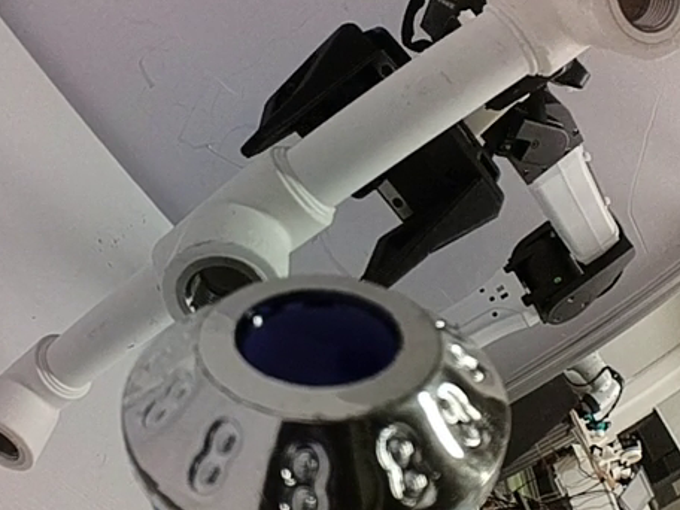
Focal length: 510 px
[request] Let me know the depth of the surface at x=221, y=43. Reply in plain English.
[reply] The surface at x=221, y=43 is at a depth of 64.4 centimeters.
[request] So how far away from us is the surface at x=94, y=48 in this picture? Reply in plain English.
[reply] The distance between the camera and the surface at x=94, y=48 comes out to 64.4 centimeters.
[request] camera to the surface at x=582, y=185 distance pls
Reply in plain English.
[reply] The camera is separated from the surface at x=582, y=185 by 42.6 centimeters.
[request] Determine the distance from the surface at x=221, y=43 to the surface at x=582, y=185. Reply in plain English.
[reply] The distance of the surface at x=221, y=43 from the surface at x=582, y=185 is about 49.6 centimeters.
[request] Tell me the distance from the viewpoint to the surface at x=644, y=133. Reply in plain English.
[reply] The depth of the surface at x=644, y=133 is 63.8 centimeters.
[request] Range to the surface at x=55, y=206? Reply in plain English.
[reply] Looking through the camera, the surface at x=55, y=206 is about 52.4 centimeters away.
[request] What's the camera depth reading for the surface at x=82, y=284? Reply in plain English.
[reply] The camera depth at the surface at x=82, y=284 is 49.8 centimeters.
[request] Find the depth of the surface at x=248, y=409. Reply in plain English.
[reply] From the viewpoint of this photo, the surface at x=248, y=409 is 5.5 centimeters away.
